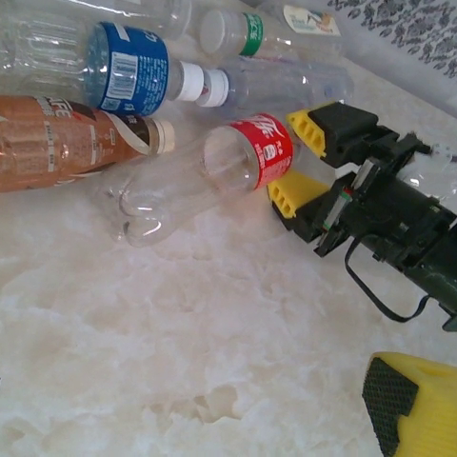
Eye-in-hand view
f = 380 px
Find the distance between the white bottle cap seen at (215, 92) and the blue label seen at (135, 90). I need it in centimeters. 8.1 centimeters.
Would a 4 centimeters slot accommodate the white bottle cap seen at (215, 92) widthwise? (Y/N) Y.
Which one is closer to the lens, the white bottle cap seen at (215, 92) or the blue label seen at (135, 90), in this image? The blue label.
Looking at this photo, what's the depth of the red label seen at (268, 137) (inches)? 12.0 inches.
